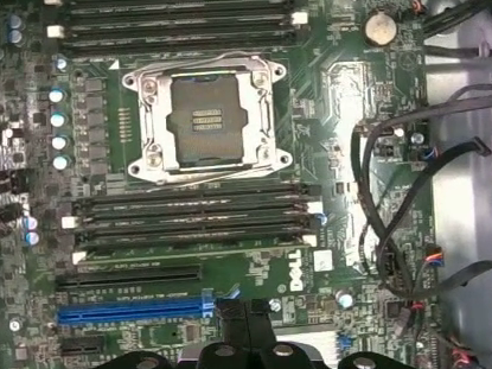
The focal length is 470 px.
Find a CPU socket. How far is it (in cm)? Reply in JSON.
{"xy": [205, 108], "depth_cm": 29.6}
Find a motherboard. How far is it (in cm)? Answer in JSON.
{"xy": [140, 140], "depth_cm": 29.6}
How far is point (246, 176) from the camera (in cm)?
29.7
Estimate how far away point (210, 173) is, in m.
0.297
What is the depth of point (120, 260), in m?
0.296
